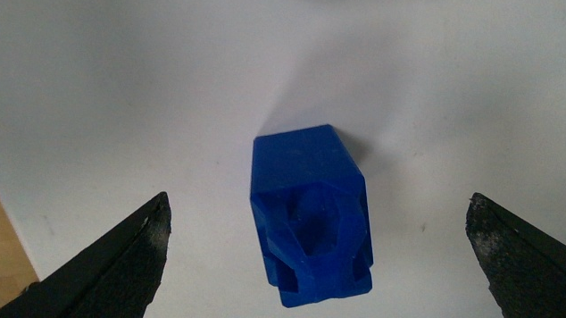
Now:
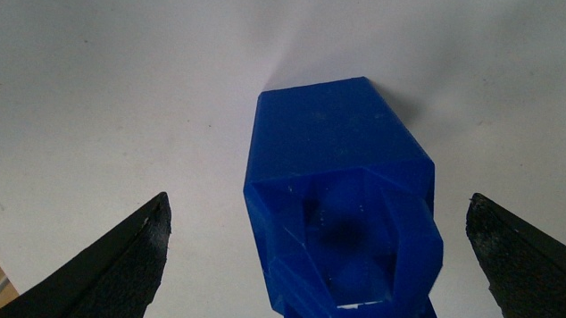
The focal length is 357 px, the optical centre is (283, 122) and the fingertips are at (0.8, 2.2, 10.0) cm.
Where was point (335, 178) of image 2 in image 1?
[305, 189]
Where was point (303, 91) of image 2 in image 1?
[286, 135]
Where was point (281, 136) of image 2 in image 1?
[272, 166]
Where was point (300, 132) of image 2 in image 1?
[284, 164]
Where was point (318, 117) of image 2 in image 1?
[295, 152]
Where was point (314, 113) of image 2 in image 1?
[293, 150]
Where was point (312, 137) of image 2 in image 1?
[292, 166]
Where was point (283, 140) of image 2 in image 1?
[273, 169]
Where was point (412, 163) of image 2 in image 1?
[351, 177]
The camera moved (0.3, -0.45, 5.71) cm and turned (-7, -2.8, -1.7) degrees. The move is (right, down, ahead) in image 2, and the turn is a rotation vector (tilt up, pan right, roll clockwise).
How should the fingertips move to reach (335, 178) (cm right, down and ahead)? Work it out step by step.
Same point in image 1: (305, 189)
Lens distortion: small
Corrected for the turn = (305, 189) rotated by (7, 2.8, 1.7) degrees = (321, 146)
Disparity in y = 146 − 178 = -32 px
Pixels from centre = 146 − 122 = 24 px
Depth = (focal length × move down − pixels from centre × move ahead) ÷ disparity = (357 × (-0.45) − 24 × 5.71) ÷ (-32) = (-160.65 − 137.04) ÷ (-32) = -297.69 ÷ (-32) = 9.3 cm
Right of the camera = (x − centre x) × depth ÷ focal length = (335 − 283) × 9.3 ÷ 357 = 1.4 cm
Down from the camera = (y − centre y) × depth ÷ focal length = (178 − 122) × 9.3 ÷ 357 = 1.5 cm
From the fingertips = (right, down, depth) − fingertips = (1.4, 1.5, 9.3) − (0.8, 2.2, 10.0) = (0.6, -0.7, -0.7) cm
Would closing now pinch that exact spot? maybe
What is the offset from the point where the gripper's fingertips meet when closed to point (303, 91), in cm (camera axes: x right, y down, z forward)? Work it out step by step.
Same point in image 1: (286, 135)
Lens distortion: small
Corrected for the turn = (286, 135) rotated by (7, 2.8, 1.7) degrees = (304, 92)
Disparity in x = 304 − 303 = 1 px, too small to triangulate
Estimated depth ≈ 13.9 cm
Right of the camera = (x − centre x) × depth ÷ focal length = (303 − 283) × 13.9 ÷ 357 = 0.8 cm
Down from the camera = (y − centre y) × depth ÷ focal length = (91 − 122) × 13.9 ÷ 357 = -1.2 cm
From the fingertips = (right, down, depth) − fingertips = (0.8, -1.2, 13.9) − (0.8, 2.2, 10.0) = (0.0, -3.4, 3.9) cm
Would closing now pinch that exact spot? no
